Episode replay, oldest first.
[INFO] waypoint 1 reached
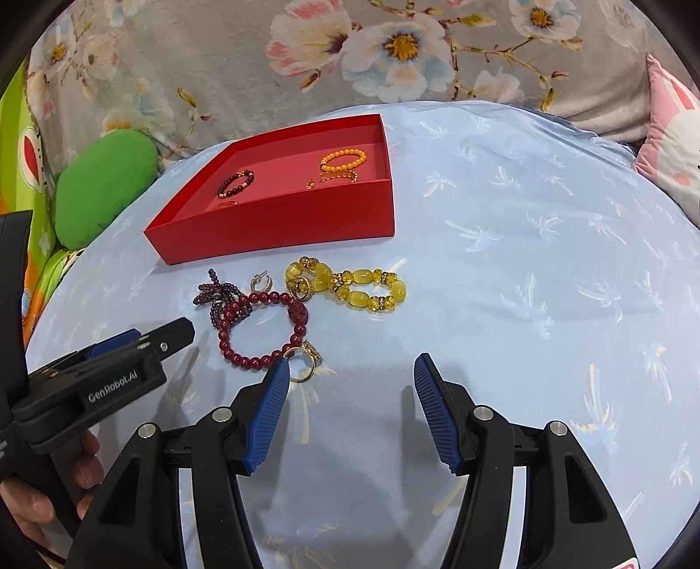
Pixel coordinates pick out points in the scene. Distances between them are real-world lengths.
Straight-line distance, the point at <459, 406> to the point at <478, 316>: 0.090m.
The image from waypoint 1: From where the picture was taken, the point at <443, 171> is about 0.276m away.
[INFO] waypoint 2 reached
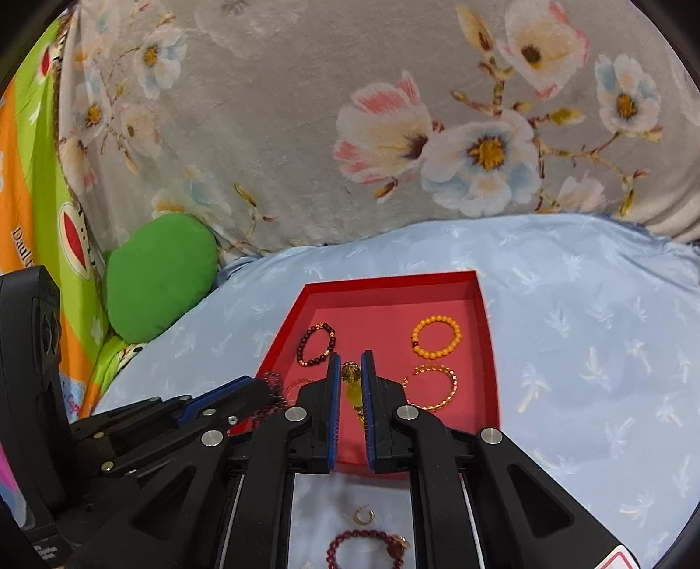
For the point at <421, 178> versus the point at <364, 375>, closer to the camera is the point at <364, 375>.
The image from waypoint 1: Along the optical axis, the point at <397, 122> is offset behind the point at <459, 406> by 0.288m.
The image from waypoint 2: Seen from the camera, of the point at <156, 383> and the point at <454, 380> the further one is the point at <156, 383>.
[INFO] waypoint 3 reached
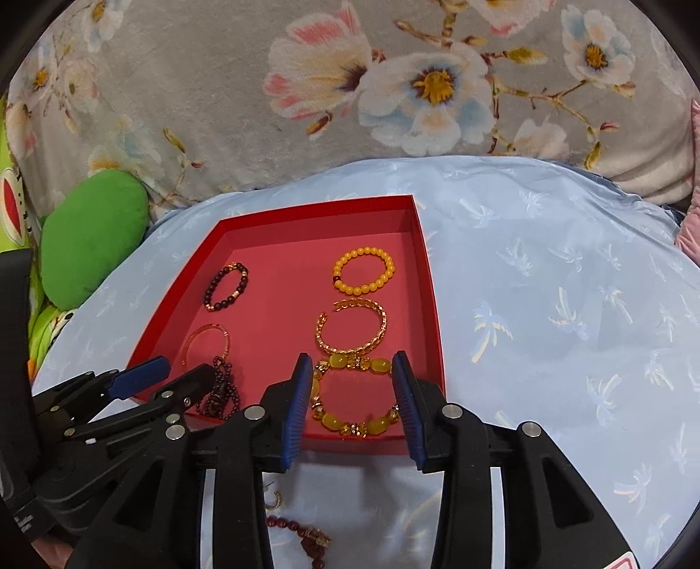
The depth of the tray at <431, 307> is 0.167m.
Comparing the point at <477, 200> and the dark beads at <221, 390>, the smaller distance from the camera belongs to the dark beads at <221, 390>.
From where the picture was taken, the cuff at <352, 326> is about 0.221m away.
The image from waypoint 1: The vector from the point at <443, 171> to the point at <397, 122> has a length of 0.164m.
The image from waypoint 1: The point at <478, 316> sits 0.154m from the camera.
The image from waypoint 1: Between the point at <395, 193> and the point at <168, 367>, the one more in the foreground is the point at <168, 367>.
